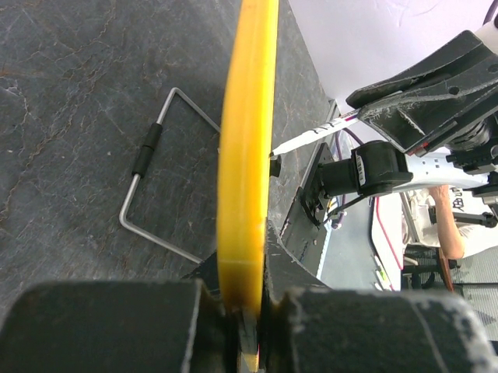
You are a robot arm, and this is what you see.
Q: Is the marker at pixel (345,120) on the left or right of the gripper as seen in the photo?
A: right
Q: What distance along the pointing axis separates the jaws from the marker at pixel (345,120)? Round it.
A: approx. 12cm
